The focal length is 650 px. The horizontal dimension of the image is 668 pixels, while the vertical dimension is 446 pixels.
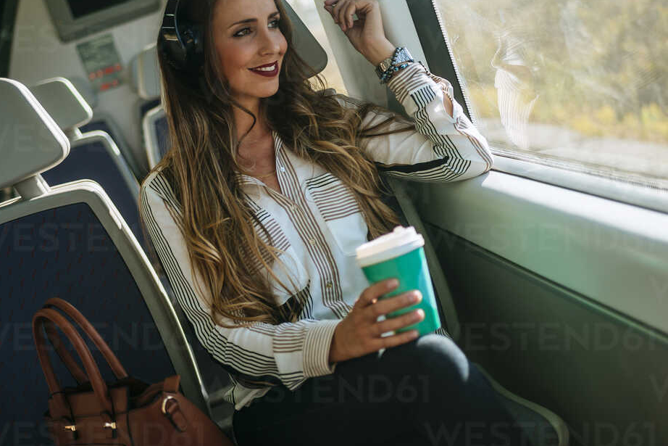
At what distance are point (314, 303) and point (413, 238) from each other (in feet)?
1.44

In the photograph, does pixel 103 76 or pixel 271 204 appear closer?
pixel 271 204

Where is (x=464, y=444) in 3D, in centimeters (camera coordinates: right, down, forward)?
(20, 34, 100)

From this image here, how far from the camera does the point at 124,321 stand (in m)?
1.45

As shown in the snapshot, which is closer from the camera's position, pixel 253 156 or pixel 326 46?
pixel 253 156

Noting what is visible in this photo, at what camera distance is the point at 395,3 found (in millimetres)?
1597

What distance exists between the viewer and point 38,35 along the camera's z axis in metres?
4.82

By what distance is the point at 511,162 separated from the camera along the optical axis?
1420 mm

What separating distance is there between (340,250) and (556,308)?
438 millimetres

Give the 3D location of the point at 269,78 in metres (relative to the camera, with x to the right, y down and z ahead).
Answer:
(-0.14, -0.32, 1.42)

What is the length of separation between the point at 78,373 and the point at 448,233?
33.9 inches

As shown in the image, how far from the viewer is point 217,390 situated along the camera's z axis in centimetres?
177

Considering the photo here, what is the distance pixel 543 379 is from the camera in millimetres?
1398

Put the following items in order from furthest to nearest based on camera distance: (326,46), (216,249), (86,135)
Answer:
(86,135) > (326,46) > (216,249)

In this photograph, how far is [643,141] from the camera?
41.3 inches

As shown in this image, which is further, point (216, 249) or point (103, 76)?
point (103, 76)

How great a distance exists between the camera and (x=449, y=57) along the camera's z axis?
1.60 metres

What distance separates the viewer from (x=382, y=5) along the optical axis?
1596 millimetres

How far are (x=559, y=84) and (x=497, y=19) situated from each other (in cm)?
24

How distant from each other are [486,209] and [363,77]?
69cm

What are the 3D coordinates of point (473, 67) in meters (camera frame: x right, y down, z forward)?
(0.33, -0.37, 1.53)

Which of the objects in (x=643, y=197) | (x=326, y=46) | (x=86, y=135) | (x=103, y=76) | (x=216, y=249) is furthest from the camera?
(x=103, y=76)

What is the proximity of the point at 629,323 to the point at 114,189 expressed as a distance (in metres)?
2.24
